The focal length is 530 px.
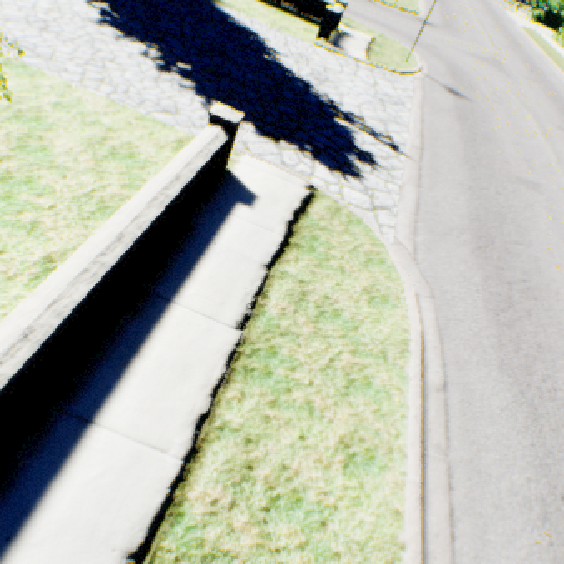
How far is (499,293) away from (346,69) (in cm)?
1024

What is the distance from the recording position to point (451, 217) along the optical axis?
10407 millimetres

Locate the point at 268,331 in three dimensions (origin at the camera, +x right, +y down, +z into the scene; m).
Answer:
(-0.16, 0.56, 5.88)

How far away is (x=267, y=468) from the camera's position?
450 cm

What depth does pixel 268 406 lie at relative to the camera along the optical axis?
16.5ft

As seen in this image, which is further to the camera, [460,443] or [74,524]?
[460,443]

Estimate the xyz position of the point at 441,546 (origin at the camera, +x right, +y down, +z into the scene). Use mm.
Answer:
(1397, 2336, 4670)

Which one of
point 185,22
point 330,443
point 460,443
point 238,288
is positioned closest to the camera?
point 330,443

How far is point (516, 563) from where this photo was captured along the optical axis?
4810mm

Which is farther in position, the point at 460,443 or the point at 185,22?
the point at 185,22

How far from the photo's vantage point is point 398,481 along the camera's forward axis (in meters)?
4.91

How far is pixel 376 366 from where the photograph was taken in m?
6.07

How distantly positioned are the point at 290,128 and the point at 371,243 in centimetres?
395

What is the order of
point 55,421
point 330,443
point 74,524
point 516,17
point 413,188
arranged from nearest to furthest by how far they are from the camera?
point 74,524
point 55,421
point 330,443
point 413,188
point 516,17

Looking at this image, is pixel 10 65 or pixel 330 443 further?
pixel 10 65

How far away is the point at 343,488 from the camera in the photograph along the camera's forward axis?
15.2ft

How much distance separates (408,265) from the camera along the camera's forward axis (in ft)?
27.4

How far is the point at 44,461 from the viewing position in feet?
12.6

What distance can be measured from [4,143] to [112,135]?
1695mm

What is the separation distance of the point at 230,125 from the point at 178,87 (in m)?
3.67

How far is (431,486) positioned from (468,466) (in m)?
0.61

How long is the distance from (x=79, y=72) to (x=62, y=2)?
4.04 metres

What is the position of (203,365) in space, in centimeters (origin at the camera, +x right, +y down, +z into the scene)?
(-78, 82, 517)
